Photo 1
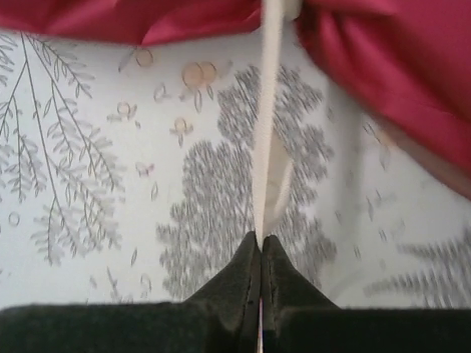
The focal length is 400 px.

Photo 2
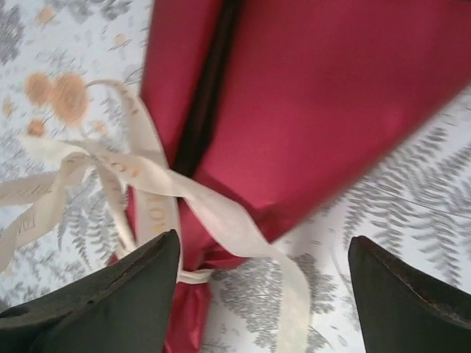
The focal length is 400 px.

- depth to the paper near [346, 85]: 20.1 centimeters
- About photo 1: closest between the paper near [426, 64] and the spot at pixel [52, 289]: The paper near [426, 64]
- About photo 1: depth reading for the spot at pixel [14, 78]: 20.0 centimeters
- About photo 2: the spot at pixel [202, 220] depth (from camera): 22.7 centimeters
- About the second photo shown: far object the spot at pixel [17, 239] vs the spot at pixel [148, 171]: The spot at pixel [148, 171]
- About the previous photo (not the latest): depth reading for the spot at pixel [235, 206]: 19.8 centimeters
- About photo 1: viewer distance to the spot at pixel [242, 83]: 18.9 centimeters
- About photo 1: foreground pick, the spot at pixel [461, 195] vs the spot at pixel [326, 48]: The spot at pixel [326, 48]
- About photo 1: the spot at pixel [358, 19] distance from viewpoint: 14.2 centimeters
